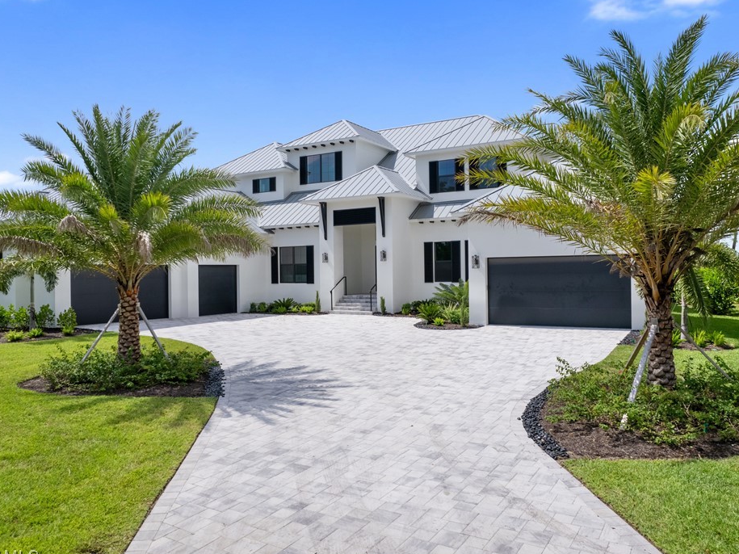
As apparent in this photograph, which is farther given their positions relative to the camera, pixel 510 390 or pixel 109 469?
pixel 510 390

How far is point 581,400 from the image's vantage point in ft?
24.7

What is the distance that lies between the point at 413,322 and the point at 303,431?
41.3 feet

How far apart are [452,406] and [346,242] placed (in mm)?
17721

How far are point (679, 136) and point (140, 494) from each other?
24.5 feet

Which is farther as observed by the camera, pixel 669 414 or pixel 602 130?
pixel 602 130

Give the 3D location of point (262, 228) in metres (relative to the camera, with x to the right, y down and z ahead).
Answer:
(-5.05, -2.28, 24.52)

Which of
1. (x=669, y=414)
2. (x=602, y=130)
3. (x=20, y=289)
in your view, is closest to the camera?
(x=669, y=414)

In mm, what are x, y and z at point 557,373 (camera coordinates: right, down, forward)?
(3648, 1867, 10308)

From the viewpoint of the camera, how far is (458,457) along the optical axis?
6.10 meters

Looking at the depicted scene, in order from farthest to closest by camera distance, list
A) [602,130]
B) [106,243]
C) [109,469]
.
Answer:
[106,243], [602,130], [109,469]

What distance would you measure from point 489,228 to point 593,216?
10292 millimetres

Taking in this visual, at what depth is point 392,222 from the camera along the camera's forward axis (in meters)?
21.5

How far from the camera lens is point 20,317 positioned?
17.1 metres

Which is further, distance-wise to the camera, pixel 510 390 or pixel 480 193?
pixel 480 193

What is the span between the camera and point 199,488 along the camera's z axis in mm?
5225

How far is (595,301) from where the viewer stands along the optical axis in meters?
17.0

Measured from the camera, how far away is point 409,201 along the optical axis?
74.1 ft

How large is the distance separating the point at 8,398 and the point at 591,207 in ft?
31.9

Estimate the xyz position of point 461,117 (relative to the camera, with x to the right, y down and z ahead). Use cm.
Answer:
(470, -816, 2666)

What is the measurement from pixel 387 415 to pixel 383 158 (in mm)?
20798

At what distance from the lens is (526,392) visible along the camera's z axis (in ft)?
29.5

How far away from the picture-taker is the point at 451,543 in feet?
13.8
